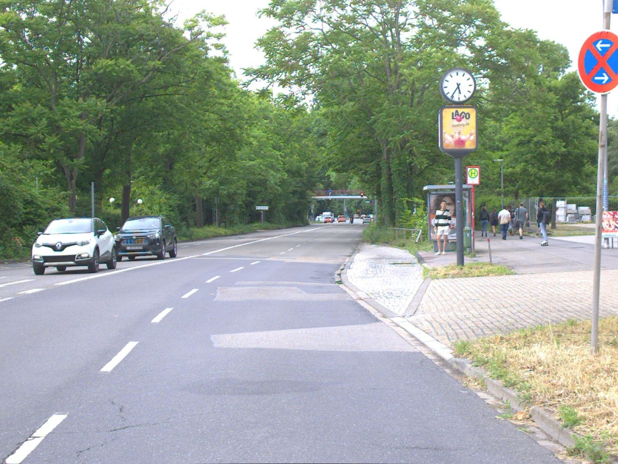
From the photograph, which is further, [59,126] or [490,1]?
[490,1]

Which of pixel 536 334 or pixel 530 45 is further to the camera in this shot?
pixel 530 45

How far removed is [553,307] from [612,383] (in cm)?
1012

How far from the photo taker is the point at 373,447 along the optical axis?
29.6 ft

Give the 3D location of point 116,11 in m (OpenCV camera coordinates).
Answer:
(-9.88, -11.21, 67.64)

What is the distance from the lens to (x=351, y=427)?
32.9ft

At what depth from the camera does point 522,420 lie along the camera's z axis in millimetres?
10075

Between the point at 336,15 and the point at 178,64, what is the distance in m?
9.16

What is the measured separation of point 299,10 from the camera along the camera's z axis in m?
70.5

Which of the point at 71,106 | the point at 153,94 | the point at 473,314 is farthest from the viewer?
the point at 153,94

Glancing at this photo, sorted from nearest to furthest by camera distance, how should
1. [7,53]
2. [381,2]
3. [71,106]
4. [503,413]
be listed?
[503,413] → [7,53] → [71,106] → [381,2]

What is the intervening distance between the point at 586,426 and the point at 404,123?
5950 centimetres

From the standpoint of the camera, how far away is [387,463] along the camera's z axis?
333 inches

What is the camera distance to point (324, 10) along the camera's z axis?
240 ft

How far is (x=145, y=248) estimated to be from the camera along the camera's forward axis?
47938 mm

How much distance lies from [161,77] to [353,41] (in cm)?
1328

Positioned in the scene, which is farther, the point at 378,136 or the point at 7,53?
the point at 378,136

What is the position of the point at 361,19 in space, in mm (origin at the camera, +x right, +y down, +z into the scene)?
(2772, -11055, 69395)

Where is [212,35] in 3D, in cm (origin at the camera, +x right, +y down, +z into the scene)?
(-498, -999, 6787)

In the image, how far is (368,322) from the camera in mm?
20259

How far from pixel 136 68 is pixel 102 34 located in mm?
2659

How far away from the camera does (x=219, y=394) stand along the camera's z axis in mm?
11912

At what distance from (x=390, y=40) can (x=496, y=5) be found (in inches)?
242
